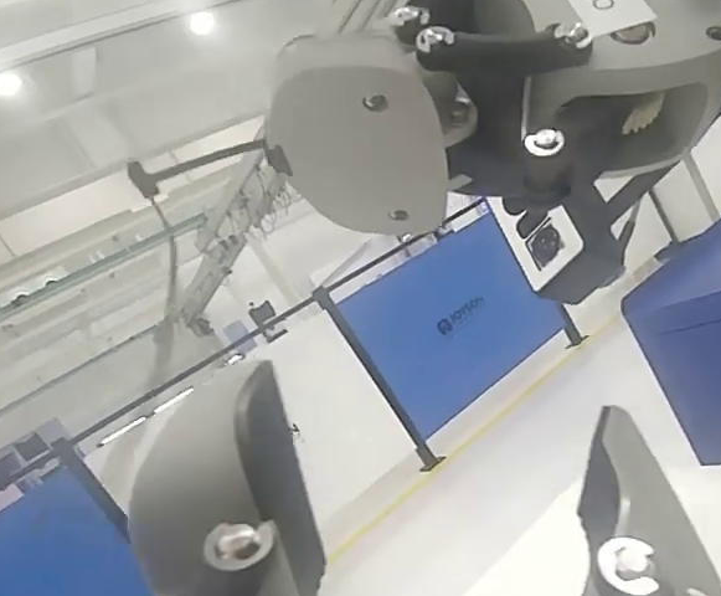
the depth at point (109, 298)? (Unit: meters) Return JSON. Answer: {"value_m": 5.73}
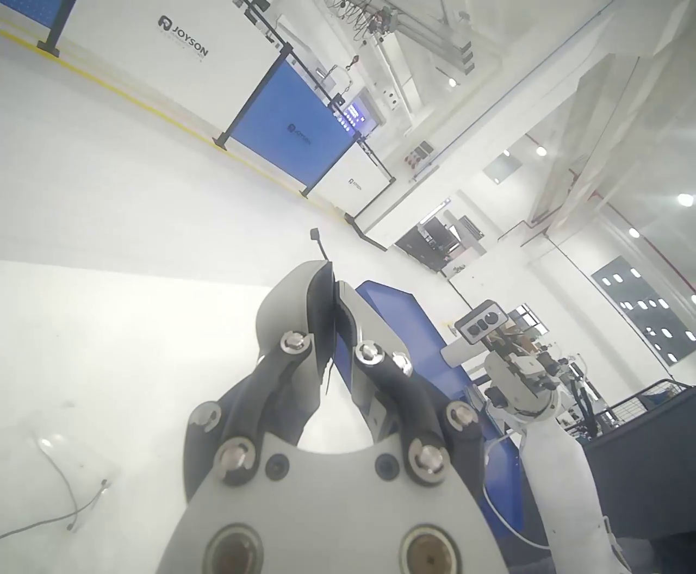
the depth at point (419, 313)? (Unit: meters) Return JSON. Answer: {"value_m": 1.01}
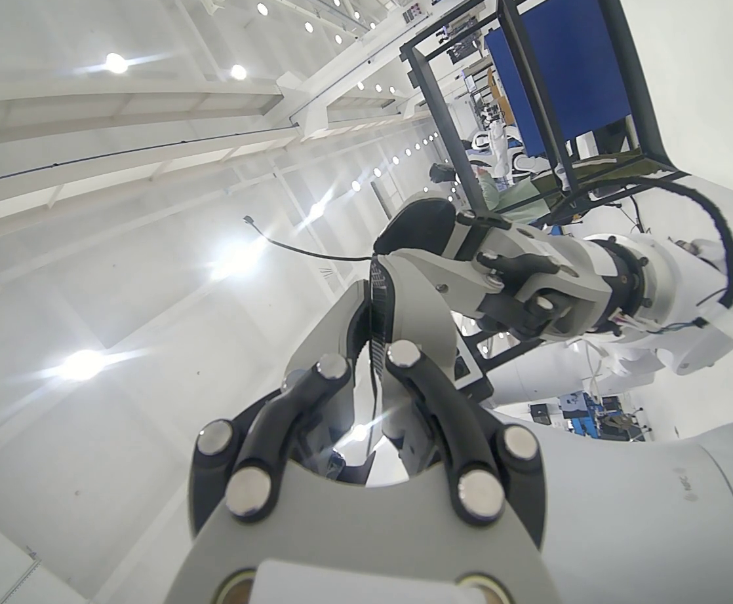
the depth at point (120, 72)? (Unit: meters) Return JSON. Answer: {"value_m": 3.35}
